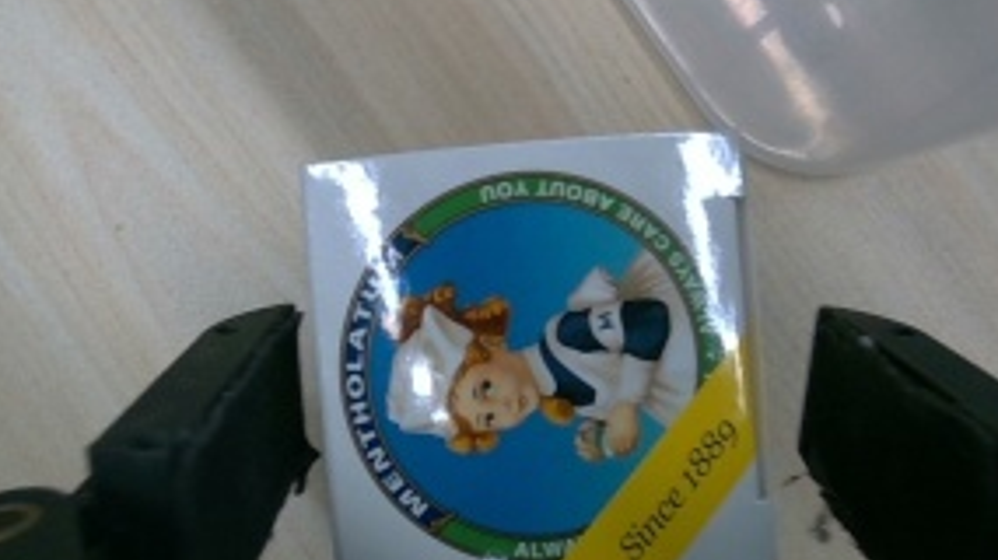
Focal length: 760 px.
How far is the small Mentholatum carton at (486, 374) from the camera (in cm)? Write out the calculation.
True span ≈ 4.2 cm
Edges: (322, 389), (751, 351)
Apparent span = sqrt((751 - 322)^2 + (389 - 351)^2) = 431 px
Distance = focal length * true span / apparent span = 760 * 4.2 / 431 = 7.4 cm
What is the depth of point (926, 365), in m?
0.08
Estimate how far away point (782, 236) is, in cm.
14.1
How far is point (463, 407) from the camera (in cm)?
7.4
